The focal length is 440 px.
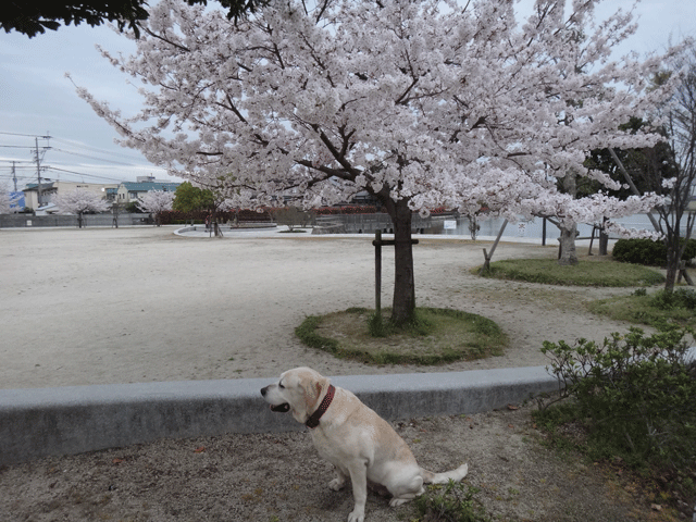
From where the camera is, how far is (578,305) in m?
8.77

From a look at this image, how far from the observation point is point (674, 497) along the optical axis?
8.16ft

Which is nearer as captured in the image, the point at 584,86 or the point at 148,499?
the point at 148,499

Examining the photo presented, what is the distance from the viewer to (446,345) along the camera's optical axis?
19.3 ft

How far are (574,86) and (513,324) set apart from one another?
3784 millimetres

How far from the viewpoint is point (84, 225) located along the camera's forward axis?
53906mm

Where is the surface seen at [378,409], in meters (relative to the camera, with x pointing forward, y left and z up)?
(3.34, -0.23, -1.12)

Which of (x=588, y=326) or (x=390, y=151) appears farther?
(x=588, y=326)

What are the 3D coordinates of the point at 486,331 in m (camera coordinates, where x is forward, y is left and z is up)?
(6.50, -2.04, -1.03)

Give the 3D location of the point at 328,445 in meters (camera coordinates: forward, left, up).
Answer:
(2.35, 0.10, -0.98)

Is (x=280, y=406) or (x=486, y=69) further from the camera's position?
(x=486, y=69)

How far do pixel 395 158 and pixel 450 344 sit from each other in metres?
2.55

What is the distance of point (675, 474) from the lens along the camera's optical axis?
8.57 feet

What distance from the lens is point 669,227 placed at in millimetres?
8344

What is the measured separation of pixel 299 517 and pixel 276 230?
36.0 meters

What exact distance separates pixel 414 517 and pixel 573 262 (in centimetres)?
1260

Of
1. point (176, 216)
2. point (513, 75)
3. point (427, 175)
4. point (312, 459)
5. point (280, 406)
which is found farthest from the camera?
point (176, 216)

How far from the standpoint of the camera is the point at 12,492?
2627mm

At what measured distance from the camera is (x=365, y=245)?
22.9 meters

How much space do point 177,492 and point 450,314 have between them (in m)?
5.61

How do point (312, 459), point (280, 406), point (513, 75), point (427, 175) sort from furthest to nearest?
point (513, 75) > point (427, 175) > point (312, 459) > point (280, 406)

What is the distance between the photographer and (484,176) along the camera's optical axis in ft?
17.8

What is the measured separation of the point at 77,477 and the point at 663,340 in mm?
4029
